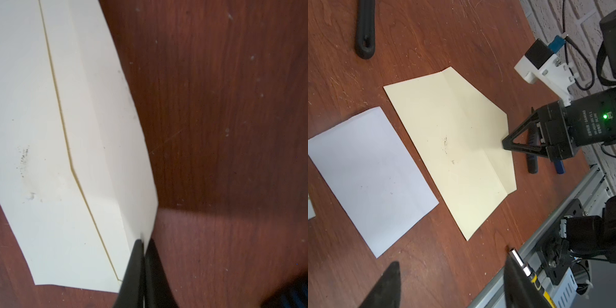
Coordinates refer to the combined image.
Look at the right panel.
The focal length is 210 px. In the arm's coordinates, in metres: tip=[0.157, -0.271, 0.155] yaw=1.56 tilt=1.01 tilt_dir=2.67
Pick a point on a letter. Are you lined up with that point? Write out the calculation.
Letter: pixel (369, 176)
Going straight down, the gripper lands at: (366, 257)
Offset right in the image ≈ -0.010 m
Offset up in the image ≈ 0.074 m
Image right, in the arm's axes = (cos(yaw), sin(yaw)) = (cos(1.56), sin(1.56)) = (0.011, 1.000)
Image up, in the arm's axes = (-sin(yaw), cos(yaw)) = (-1.000, 0.011)
Move = offset right * image right + offset up * image up = -0.010 * (0.011, 1.000) + 0.074 * (-1.000, 0.011) = (-0.074, -0.009) m
New position = tip + move = (0.157, -0.271) + (-0.074, -0.009) = (0.083, -0.280) m
Distance to move = sqrt((-0.074)^2 + (-0.009)^2) = 0.075 m
Lined up (within 0.02 m)? 0.075 >= 0.02, so no
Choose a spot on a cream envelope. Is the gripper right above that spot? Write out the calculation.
Cream envelope: pixel (451, 151)
Going straight down, the gripper lands at: (366, 257)
Offset right in the image ≈ 0.101 m
Offset up in the image ≈ 0.129 m
Image right, in the arm's axes = (cos(yaw), sin(yaw)) = (cos(1.56), sin(1.56)) = (0.011, 1.000)
Image up, in the arm's axes = (-sin(yaw), cos(yaw)) = (-1.000, 0.011)
Move = offset right * image right + offset up * image up = 0.101 * (0.011, 1.000) + 0.129 * (-1.000, 0.011) = (-0.128, 0.102) m
New position = tip + move = (0.157, -0.271) + (-0.128, 0.102) = (0.029, -0.169) m
Distance to move = sqrt((-0.128)^2 + 0.102^2) = 0.164 m
Lined up (within 0.02 m)? 0.164 >= 0.02, so no
